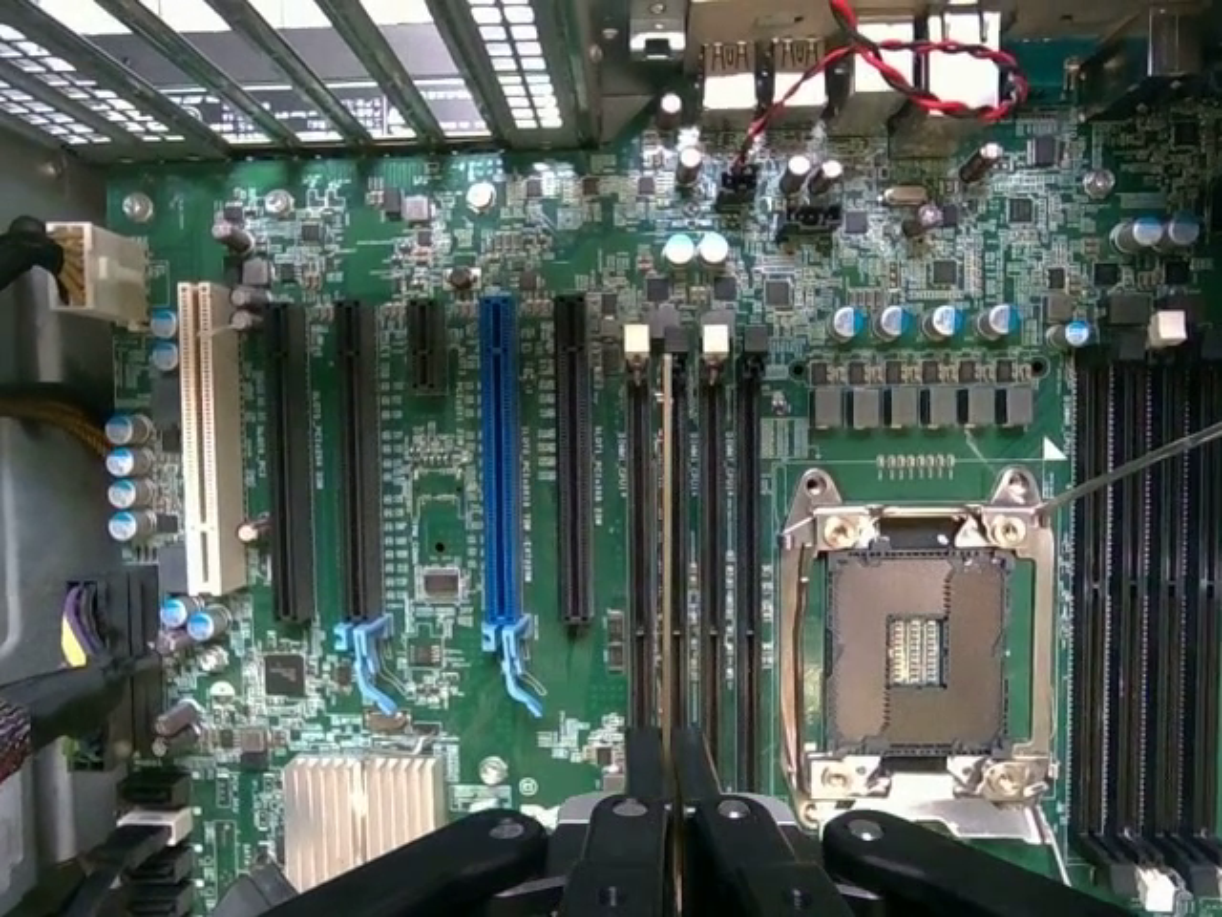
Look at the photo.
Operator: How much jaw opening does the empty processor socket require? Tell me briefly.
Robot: Around 49 mm across.
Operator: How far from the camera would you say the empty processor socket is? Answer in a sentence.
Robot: Its depth is about 212 mm.
